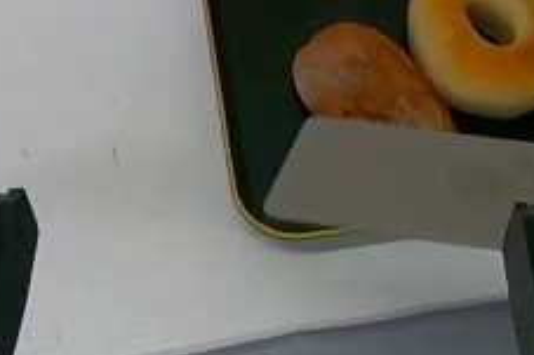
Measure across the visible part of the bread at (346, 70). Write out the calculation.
True span ≈ 7.1 cm
Opposite edges: (292, 64), (428, 80)
Apparent span = √((428 - 292)² + (80 - 64)²) = 137 px
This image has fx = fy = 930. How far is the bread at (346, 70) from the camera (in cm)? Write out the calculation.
Distance = focal length · true span / apparent span = 930 · 7.1 / 137 = 48.2 cm
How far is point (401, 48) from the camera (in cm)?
49.2
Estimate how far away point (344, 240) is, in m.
0.455
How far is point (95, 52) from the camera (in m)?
0.503
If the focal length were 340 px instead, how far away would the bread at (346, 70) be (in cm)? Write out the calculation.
Distance = focal length · true span / apparent span = 340 · 7.1 / 137 = 17.6 cm
